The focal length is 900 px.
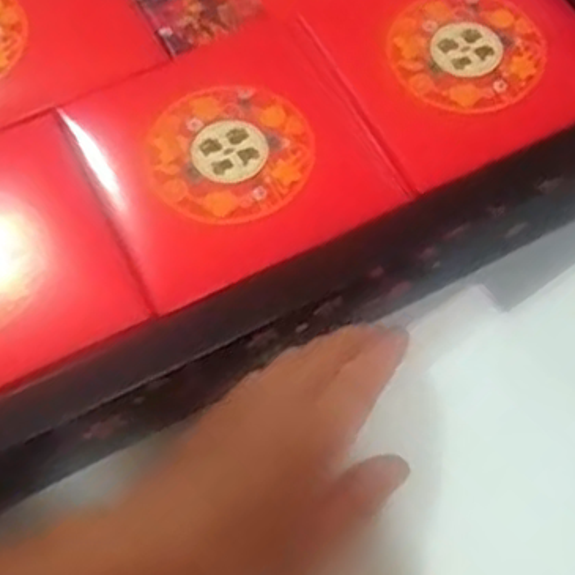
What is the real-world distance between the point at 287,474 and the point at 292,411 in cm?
2.5

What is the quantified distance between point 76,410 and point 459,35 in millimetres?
265

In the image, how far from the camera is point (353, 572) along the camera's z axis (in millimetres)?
337

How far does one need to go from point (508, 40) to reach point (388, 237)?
0.144 meters

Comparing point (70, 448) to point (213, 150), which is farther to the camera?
point (213, 150)

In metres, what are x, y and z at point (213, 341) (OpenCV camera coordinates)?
(-0.030, 0.022, 0.375)

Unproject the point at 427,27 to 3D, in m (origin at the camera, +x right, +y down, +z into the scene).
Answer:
(0.072, -0.133, 0.466)

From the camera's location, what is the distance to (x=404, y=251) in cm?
38.9

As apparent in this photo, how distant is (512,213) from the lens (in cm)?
41.4

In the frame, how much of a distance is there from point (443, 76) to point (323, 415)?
0.208 meters

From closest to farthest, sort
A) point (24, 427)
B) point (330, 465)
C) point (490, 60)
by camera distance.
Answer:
point (330, 465), point (24, 427), point (490, 60)

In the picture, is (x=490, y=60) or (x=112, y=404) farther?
(x=490, y=60)

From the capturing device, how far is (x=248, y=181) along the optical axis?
42.8cm

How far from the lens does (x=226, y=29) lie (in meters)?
0.479

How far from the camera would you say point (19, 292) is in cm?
48.7

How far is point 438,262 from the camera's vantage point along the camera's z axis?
41.1cm

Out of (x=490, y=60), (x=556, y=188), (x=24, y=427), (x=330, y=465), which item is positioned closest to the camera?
(x=330, y=465)

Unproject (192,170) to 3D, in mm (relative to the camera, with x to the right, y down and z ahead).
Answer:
(-44, -54, 431)

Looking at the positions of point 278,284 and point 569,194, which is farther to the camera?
point 569,194

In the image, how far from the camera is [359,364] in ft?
1.129

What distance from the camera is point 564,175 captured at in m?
0.405

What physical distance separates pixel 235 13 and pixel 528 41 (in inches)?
6.00

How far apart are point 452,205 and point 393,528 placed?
0.142m
